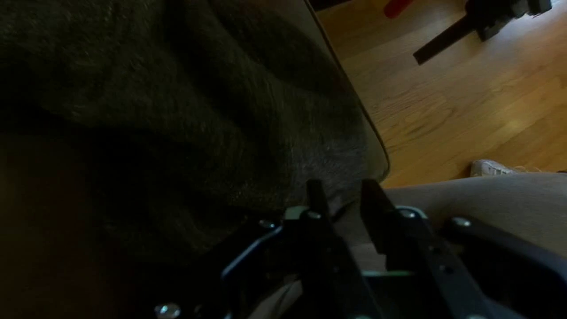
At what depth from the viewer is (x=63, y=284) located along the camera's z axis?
352 mm

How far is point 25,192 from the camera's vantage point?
351 mm

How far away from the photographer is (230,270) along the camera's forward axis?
9.5 cm

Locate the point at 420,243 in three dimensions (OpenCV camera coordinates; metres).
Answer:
(0.042, 0.026, 0.101)

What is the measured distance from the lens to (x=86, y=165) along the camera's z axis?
1.215 ft

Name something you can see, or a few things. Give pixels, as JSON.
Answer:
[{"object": "blanket", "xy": [212, 102]}]

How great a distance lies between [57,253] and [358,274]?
384 millimetres

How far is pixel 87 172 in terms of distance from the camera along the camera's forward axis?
37.0cm

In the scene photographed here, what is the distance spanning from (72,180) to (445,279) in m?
0.397

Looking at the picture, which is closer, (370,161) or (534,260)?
(534,260)

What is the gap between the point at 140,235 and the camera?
379 millimetres

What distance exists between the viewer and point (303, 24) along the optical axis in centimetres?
49.6

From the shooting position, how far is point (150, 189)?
38.6 cm

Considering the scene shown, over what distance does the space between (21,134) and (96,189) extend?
96 millimetres

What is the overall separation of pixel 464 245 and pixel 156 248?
35.2 centimetres

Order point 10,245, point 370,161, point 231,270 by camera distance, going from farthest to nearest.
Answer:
point 370,161 > point 10,245 > point 231,270

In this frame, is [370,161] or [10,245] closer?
[10,245]

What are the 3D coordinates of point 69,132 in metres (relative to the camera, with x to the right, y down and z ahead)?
(-0.244, -0.032, 0.369)
